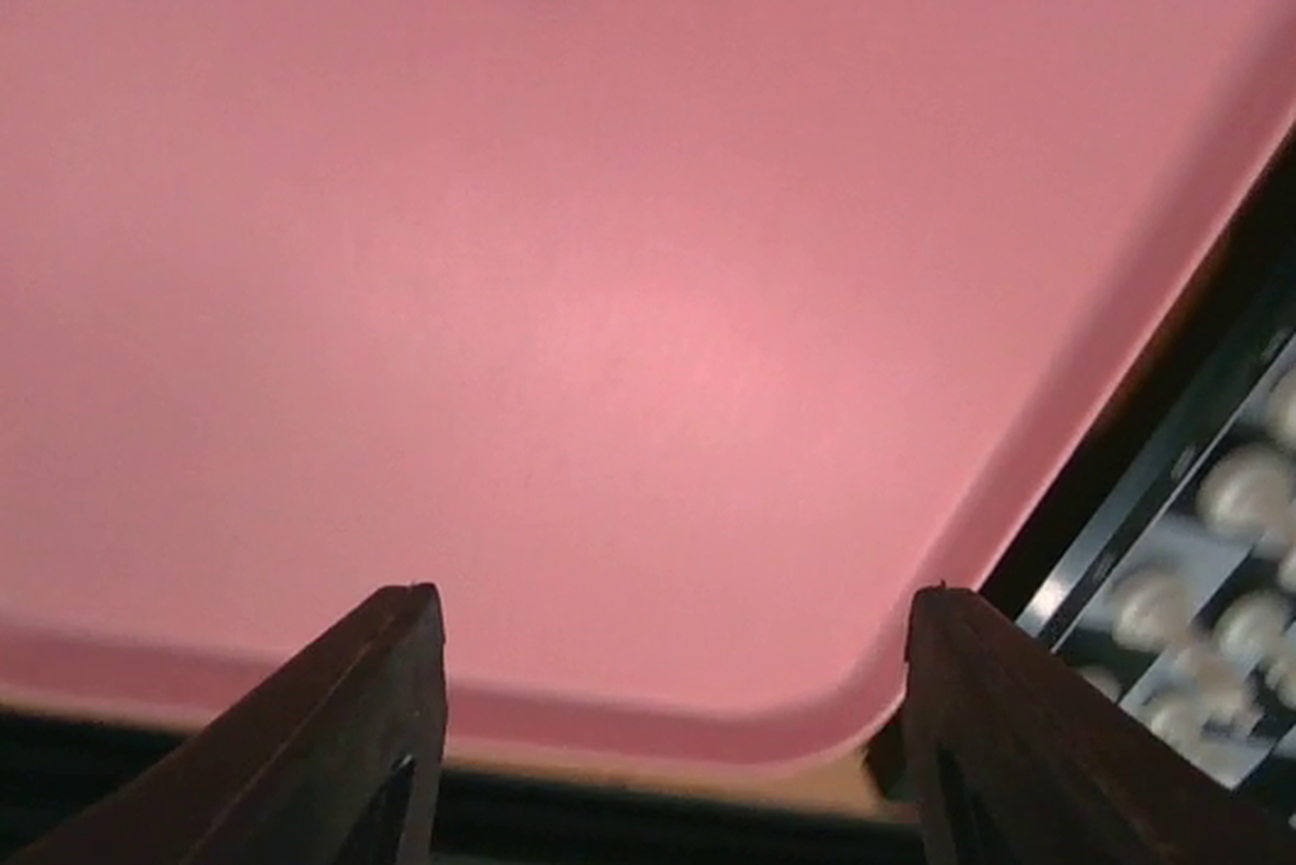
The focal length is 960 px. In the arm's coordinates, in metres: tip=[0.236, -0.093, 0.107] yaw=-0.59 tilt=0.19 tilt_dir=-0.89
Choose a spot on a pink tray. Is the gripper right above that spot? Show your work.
Pink tray: pixel (596, 170)
Spot straight below the gripper: (585, 251)
Gap right in the picture ≈ 0.002 m
Gap up in the picture ≈ 0.015 m
Picture right, in the arm's axes = (cos(yaw), sin(yaw)) = (cos(-0.59), sin(-0.59)) = (0.831, -0.556)
Picture up, in the arm's axes = (-sin(yaw), cos(yaw)) = (0.556, 0.831)
Move = gap right × picture right + gap up × picture up = 0.002 × (0.831, -0.556) + 0.015 × (0.556, 0.831) = (0.010, 0.011) m
New position = tip + move = (0.236, -0.093) + (0.010, 0.011) = (0.246, -0.082) m
Distance to move = √(0.010² + 0.011²) = 0.015 m
Lined up (within 0.02 m)? 0.015 < 0.02, so yes
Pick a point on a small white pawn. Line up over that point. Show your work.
Small white pawn: pixel (1250, 635)
Spot straight below the gripper: (585, 251)
Gap right in the picture ≈ 0.164 m
Gap up in the picture ≈ -0.117 m
Picture right, in the arm's axes = (cos(yaw), sin(yaw)) = (cos(-0.59), sin(-0.59)) = (0.831, -0.556)
Picture up, in the arm's axes = (-sin(yaw), cos(yaw)) = (0.556, 0.831)
Move = gap right × picture right + gap up × picture up = 0.164 × (0.831, -0.556) + (-0.117) × (0.556, 0.831) = (0.071, -0.188) m
New position = tip + move = (0.236, -0.093) + (0.071, -0.188) = (0.307, -0.281) m
Distance to move = √(0.071² + (-0.188)²) = 0.201 m
Already lined up (within 0.02 m)? 0.201 ≥ 0.02, so no
